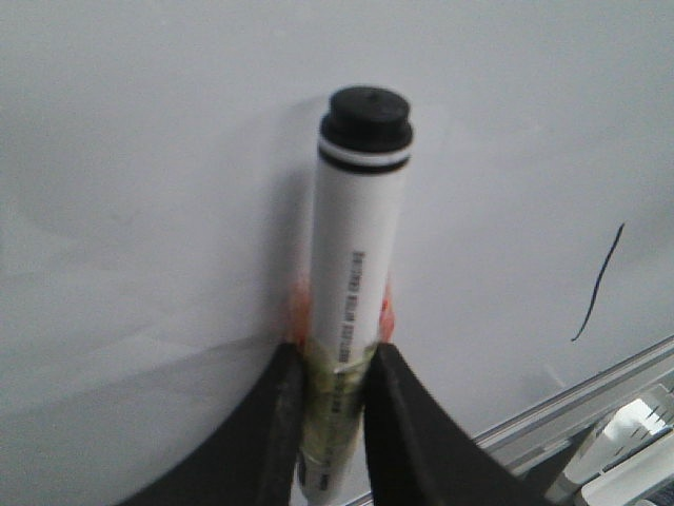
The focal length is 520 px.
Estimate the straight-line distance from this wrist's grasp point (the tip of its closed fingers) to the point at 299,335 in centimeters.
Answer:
1.9

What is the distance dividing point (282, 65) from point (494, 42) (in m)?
0.043

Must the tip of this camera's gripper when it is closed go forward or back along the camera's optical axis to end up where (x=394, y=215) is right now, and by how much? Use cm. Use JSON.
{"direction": "back", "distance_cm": 2.8}

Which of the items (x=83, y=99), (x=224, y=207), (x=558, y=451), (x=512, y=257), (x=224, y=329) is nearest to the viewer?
(x=83, y=99)

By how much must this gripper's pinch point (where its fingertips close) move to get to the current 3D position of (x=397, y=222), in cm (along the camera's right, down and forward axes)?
(1.4, -3.5, 0.5)

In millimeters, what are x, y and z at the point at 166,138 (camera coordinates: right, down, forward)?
(-27, -15, 82)

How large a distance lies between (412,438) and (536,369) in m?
0.181

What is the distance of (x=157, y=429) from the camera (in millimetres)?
132

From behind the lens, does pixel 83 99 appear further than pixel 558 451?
No

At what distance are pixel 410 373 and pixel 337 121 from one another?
0.049 meters

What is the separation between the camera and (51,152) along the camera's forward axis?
0.248 feet

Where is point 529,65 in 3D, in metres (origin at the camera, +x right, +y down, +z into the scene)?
(0.039, -0.034, 0.108)

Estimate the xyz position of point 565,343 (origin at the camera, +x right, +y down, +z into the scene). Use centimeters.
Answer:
(10.0, 4.9, 23.0)

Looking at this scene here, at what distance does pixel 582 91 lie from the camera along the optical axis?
0.121 m

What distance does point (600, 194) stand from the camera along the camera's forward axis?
15.6 centimetres

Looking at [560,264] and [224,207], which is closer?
[224,207]

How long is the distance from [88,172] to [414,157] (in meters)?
0.062

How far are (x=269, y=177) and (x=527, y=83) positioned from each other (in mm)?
59

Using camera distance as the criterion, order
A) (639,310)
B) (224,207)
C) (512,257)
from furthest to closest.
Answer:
(639,310), (512,257), (224,207)

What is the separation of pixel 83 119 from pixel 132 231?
22 millimetres

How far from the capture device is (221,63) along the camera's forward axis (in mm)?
78

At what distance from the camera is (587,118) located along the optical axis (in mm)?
129

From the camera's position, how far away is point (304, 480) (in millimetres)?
129

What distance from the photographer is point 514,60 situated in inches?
4.14

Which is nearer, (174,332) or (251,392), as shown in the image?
(251,392)

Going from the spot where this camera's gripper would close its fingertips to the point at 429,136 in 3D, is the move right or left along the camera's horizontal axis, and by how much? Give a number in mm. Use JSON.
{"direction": "right", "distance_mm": 19}

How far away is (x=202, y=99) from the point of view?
0.081 m
